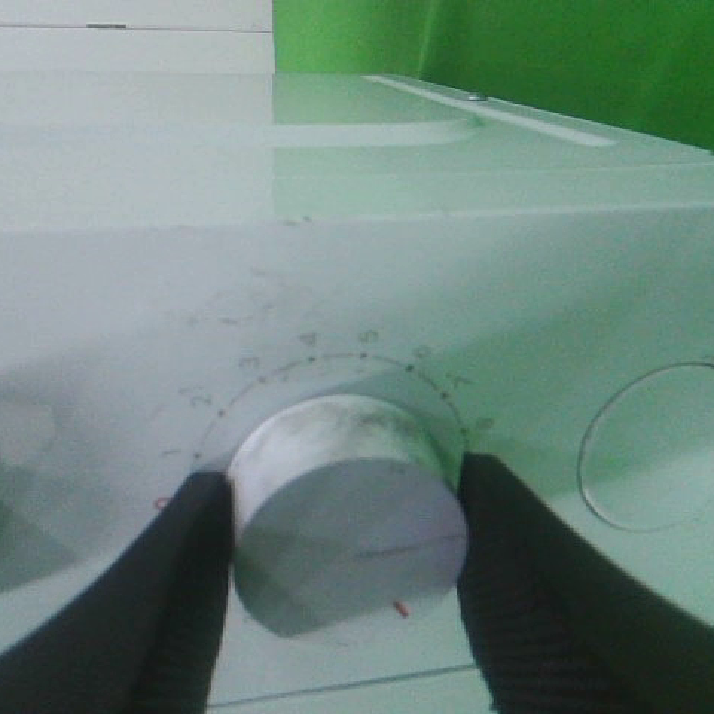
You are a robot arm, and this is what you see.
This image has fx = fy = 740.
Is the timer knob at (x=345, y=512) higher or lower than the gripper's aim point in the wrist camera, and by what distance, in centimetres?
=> Up 1.0cm.
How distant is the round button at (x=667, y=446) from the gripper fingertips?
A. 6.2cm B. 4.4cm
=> A
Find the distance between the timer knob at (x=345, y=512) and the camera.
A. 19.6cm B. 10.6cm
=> B
